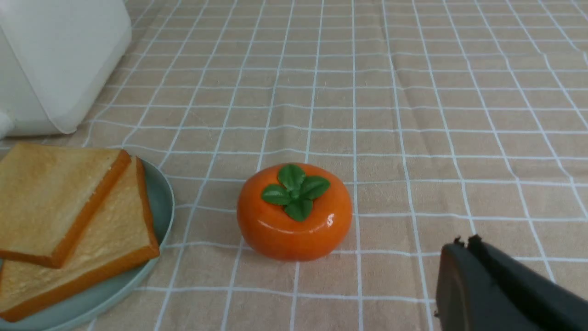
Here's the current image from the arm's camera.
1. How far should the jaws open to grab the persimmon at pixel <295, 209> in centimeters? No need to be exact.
9
